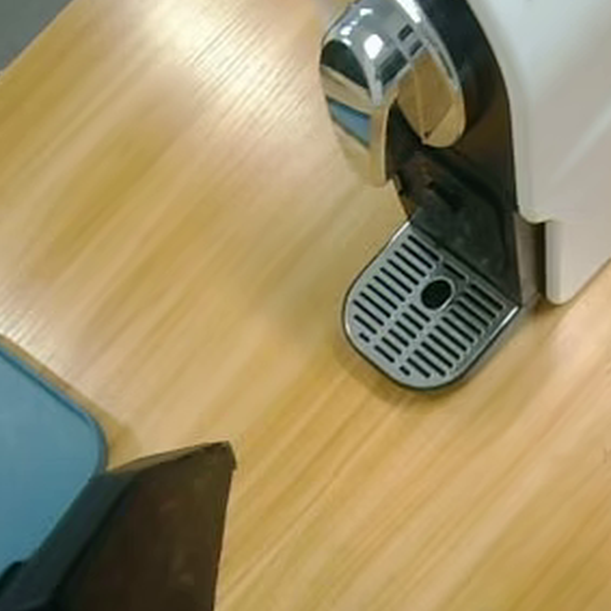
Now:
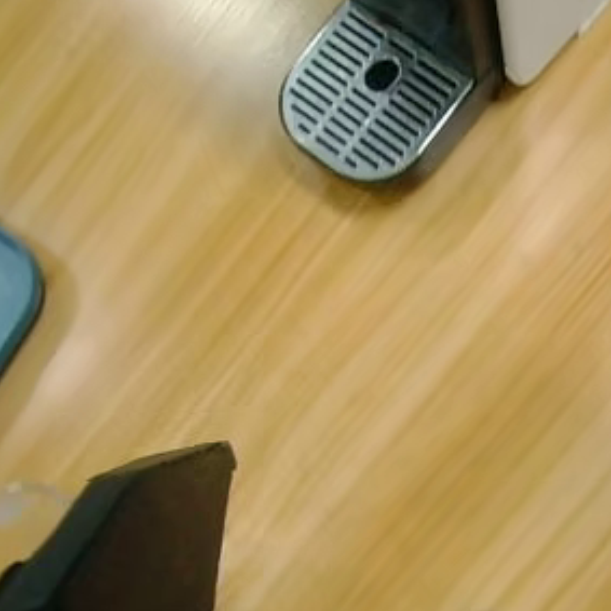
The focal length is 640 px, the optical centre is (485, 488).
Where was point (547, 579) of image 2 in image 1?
out of view
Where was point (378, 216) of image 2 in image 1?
[424, 410]
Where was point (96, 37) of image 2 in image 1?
[169, 225]
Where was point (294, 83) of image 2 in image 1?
[357, 295]
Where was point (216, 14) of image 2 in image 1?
[284, 213]
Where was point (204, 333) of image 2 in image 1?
[256, 508]
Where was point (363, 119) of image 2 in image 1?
[418, 332]
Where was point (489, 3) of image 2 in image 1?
[539, 256]
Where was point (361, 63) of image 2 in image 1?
[418, 282]
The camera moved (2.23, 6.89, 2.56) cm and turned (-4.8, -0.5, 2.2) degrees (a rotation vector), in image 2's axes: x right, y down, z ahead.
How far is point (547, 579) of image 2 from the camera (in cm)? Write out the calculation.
Match in image 1: out of view, so can't triangulate
Estimated depth ~ 31.6 cm
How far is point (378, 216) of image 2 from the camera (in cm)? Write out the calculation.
Match in image 1: (424, 410)
Lens distortion: small
With the camera's turn undone = (424, 410) rotated by (4.8, 0.5, -2.2) degrees = (425, 357)
Shift in y = 357 - 216 = 141 px
Pixels from centre = 357 - 488 = -131 px
Depth = (focal length * move down - pixels from centre * move ahead) / shift = (640 * 6.89 - (-131) * 2.56) / 141 = (4409.6 - (-335.36)) / 141 = 4744.96 / 141 = 33.7 cm
